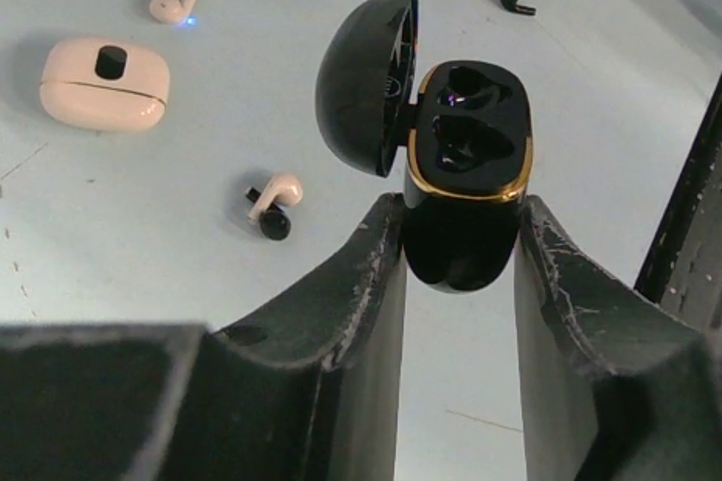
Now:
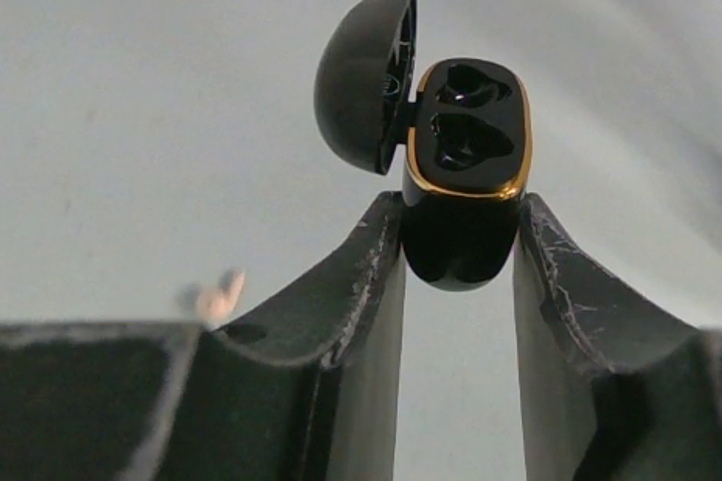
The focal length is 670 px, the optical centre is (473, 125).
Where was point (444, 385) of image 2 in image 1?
hidden
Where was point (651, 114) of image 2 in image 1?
out of view
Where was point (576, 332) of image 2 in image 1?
on the gripper
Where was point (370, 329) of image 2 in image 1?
on the gripper
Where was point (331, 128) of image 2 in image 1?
on the gripper
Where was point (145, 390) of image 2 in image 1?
on the gripper
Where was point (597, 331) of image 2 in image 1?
on the gripper
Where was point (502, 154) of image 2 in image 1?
on the gripper
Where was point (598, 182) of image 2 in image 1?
out of view
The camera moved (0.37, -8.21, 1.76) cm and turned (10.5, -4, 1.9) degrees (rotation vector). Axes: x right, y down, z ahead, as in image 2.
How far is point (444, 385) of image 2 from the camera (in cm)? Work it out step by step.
Same point in image 1: hidden, so can't triangulate
Estimated depth ~ 38.7 cm
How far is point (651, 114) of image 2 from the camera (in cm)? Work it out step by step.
Same point in image 1: out of view, so can't triangulate
Estimated depth ~ 59.9 cm
